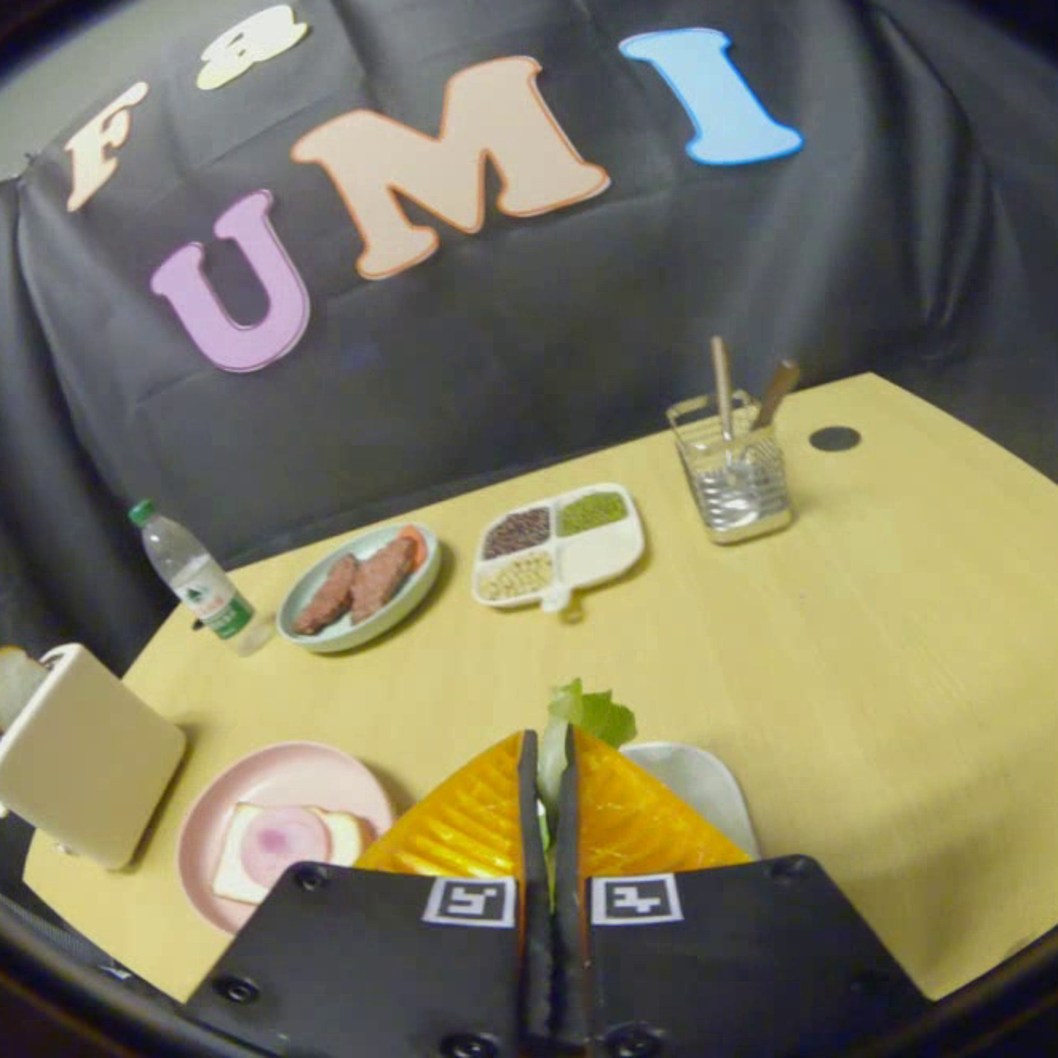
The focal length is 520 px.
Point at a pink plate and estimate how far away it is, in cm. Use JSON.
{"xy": [284, 774], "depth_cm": 33.0}
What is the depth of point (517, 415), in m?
0.75
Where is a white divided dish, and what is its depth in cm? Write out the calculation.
Location: (589, 559)
Edge pixels: (472, 578), (643, 526)
Span in pixels = √((643 - 472)² + (578 - 526)²) = 179 px
Physical span ≈ 17.0 cm
Distance from the camera = focal length × physical span / span in pixels = 520 × 17.0 / 179 = 49.4 cm
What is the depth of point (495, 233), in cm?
59.4
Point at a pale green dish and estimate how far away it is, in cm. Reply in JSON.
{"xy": [348, 634], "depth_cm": 45.7}
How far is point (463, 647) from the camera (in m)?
0.43
